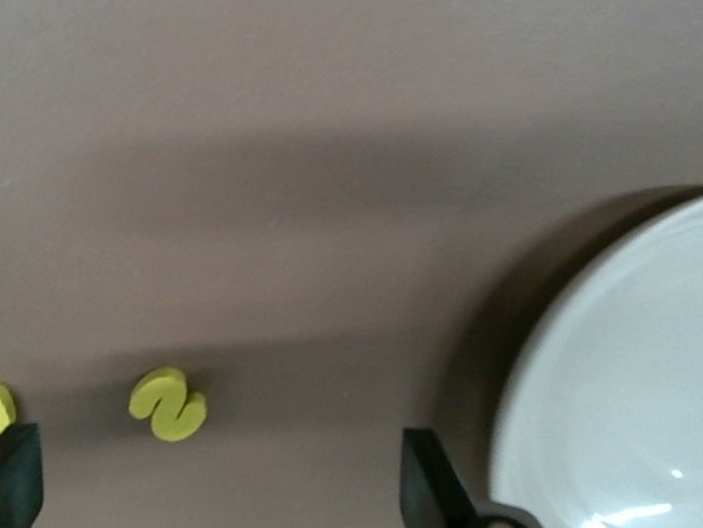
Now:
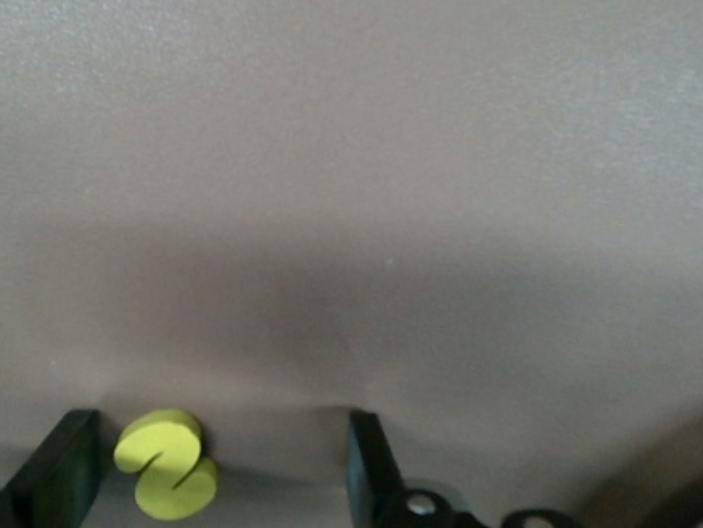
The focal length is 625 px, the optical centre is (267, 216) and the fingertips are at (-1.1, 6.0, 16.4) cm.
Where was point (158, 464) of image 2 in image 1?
[161, 406]
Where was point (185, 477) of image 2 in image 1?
[182, 409]
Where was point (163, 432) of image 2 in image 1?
[157, 385]
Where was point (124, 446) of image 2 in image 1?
[135, 401]
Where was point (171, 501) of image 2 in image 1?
[177, 427]
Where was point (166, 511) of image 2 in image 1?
[176, 434]
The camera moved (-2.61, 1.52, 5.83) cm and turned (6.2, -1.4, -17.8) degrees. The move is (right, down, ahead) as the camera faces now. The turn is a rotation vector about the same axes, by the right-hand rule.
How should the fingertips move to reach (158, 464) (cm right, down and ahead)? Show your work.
Same point in image 1: (161, 406)
Lens distortion: small
Corrected for the turn = (161, 406) rotated by (-6.2, 1.4, 17.8) degrees = (108, 439)
Shift in x = 108 - 158 = -50 px
Pixels from centre = 108 - 267 = -159 px
Depth = (focal length · move right - pixels from centre · move ahead) / shift = (625 · (-2.61) - (-159) · 5.83) / (-50) = (-1631.25 - (-926.97)) / (-50) = -704.28 / (-50) = 14.1 cm
Right of the camera = (x - centre x) · depth / focal length = (158 - 267) · 14.1 / 625 = -2.5 cm
Down from the camera = (y - centre y) · depth / focal length = (464 - 216) · 14.1 / 625 = 5.6 cm
Offset = (right, down, depth) - fingertips = (-2.5, 5.6, 14.1) - (-1.1, 6.0, 16.4) = (-1.4, -0.4, -2.3) cm
If I closed now, would that point be between the fingertips? yes
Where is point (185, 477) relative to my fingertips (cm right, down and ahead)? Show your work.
Same point in image 1: (182, 409)
Lens distortion: small
Corrected for the turn = (182, 409) rotated by (-6.2, 1.4, 17.8) degrees = (127, 449)
Shift in x = 127 - 185 = -58 px
Pixels from centre = 127 - 267 = -140 px
Depth = (focal length · move right - pixels from centre · move ahead) / shift = (625 · (-2.61) - (-140) · 5.83) / (-58) = (-1631.25 - (-816.2)) / (-58) = -815.05 / (-58) = 14.1 cm
Right of the camera = (x - centre x) · depth / focal length = (185 - 267) · 14.1 / 625 = -1.8 cm
Down from the camera = (y - centre y) · depth / focal length = (477 - 216) · 14.1 / 625 = 5.9 cm
Offset = (right, down, depth) - fingertips = (-1.8, 5.9, 14.1) - (-1.1, 6.0, 16.4) = (-0.7, -0.1, -2.3) cm
If I closed now, would that point be between the fingertips? yes
